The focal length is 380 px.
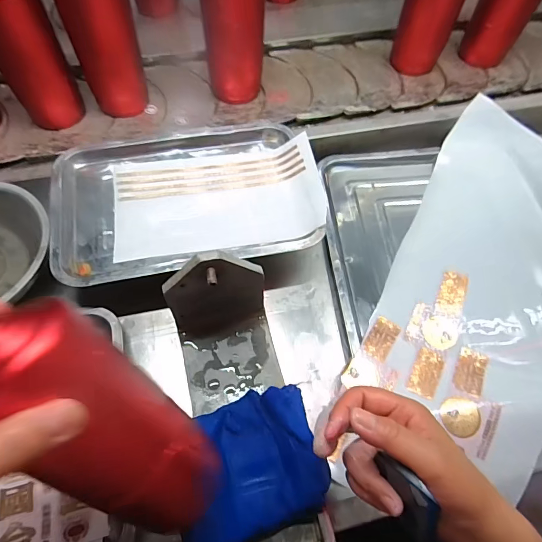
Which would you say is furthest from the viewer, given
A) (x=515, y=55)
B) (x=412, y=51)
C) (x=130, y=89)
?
(x=515, y=55)

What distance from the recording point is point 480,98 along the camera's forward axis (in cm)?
60.3

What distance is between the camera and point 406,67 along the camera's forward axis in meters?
0.654

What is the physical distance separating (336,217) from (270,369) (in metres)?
0.238

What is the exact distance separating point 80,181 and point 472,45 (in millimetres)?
658

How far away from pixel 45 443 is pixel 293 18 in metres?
0.765

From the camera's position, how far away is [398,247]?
1.667ft

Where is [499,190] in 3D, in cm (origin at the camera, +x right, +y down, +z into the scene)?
(31.7, -10.9, 54.7)

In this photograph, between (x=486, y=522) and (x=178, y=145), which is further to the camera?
(x=178, y=145)

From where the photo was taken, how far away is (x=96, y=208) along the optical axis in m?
0.466

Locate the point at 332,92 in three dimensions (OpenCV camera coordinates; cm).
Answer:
(9.7, -27.7, 63.2)

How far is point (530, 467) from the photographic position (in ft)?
1.205

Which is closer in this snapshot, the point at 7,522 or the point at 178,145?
the point at 7,522

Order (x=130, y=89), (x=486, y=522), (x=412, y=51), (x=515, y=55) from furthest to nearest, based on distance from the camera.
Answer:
1. (x=515, y=55)
2. (x=412, y=51)
3. (x=130, y=89)
4. (x=486, y=522)

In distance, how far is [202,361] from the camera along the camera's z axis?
403mm

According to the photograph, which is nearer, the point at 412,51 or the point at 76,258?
the point at 76,258

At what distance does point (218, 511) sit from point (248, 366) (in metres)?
0.143

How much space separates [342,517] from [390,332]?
199mm

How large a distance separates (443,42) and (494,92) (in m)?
0.113

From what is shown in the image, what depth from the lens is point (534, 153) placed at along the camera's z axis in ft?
1.927

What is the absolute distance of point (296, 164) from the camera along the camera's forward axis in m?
0.492

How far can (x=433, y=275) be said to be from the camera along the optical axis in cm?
48.3

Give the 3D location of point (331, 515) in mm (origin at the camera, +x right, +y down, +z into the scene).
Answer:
(56, 226, 332)
